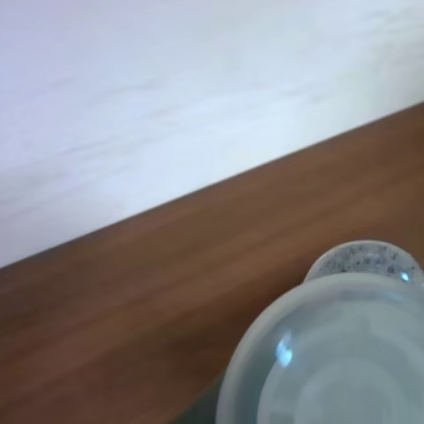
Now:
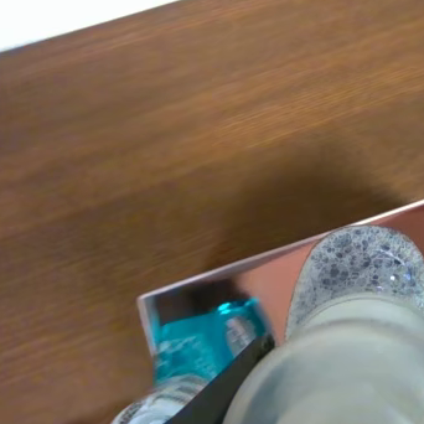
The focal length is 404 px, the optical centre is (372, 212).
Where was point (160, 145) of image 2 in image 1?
[217, 271]
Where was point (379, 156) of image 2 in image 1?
hidden
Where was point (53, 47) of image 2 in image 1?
[142, 219]
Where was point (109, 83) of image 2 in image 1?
[180, 237]
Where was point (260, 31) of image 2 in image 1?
[274, 195]
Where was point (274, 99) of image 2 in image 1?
[288, 234]
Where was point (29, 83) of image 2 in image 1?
[127, 243]
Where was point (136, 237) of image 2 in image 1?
[207, 333]
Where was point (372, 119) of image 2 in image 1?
[350, 238]
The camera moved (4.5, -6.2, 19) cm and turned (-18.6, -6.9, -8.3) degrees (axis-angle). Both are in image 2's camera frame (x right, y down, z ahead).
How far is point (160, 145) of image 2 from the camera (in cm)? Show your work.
In image 1: (217, 271)
Lens distortion: small
Corrected for the turn = (217, 271) rotated by (18.6, 6.9, 8.3) degrees = (272, 120)
Parallax in x = 272 - 160 = 112 px
Pixels from centre = 272 - 372 = -100 px
Depth = (focal length × move right - pixels from centre × move ahead) / parallax = (404 × 4.5 - (-100) × 19) / 112 = (1818 - (-1900)) / 112 = 3718 / 112 = 33.2 cm
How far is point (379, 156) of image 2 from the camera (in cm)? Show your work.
In image 1: hidden, so can't triangulate
Estimated depth ≈ 34.0 cm
